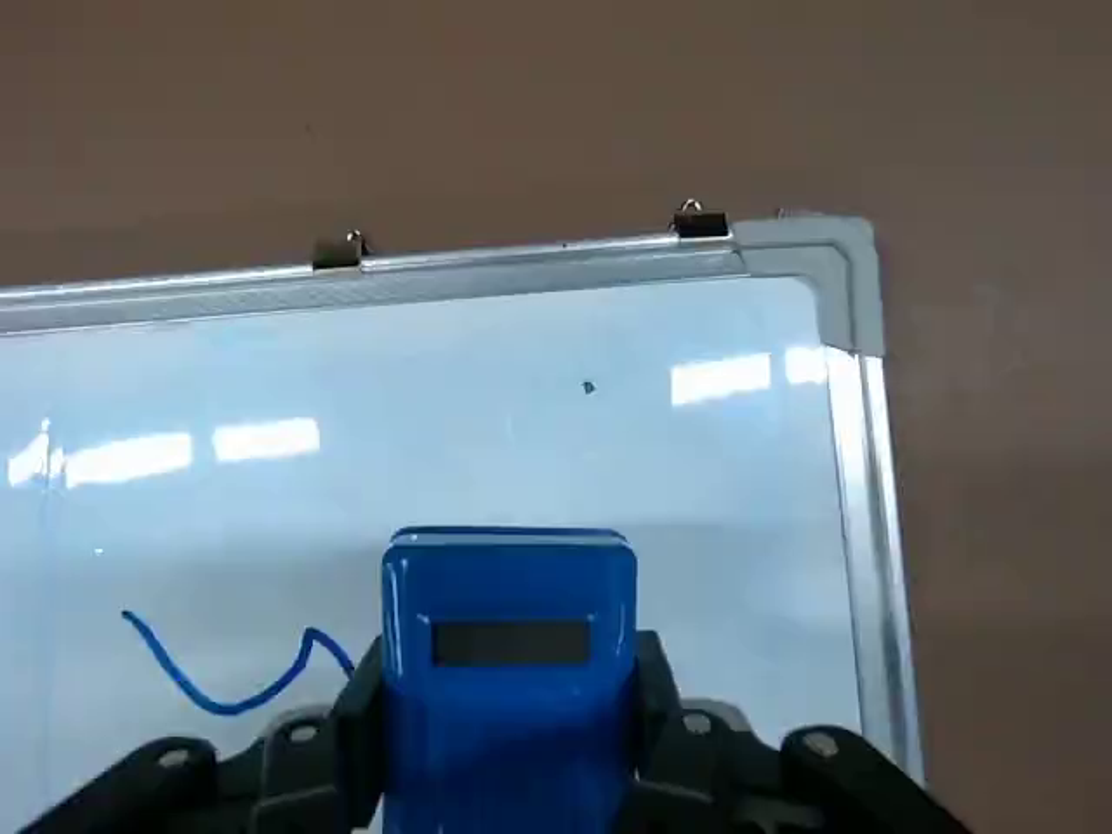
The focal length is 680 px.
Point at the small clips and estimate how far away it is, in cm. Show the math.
Position in the image: (695, 219)
Edge pixels: (673, 218), (727, 218)
Size in the image = 727 - 673 = 54 px
Physical size ≈ 1.7 cm
Depth = focal length * physical size / size in the image = 680 * 1.7 / 54 = 21.4 cm
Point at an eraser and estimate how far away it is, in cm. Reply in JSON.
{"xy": [508, 668], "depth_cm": 12.9}
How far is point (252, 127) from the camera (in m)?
0.240
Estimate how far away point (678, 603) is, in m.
0.213
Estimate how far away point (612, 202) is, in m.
0.233
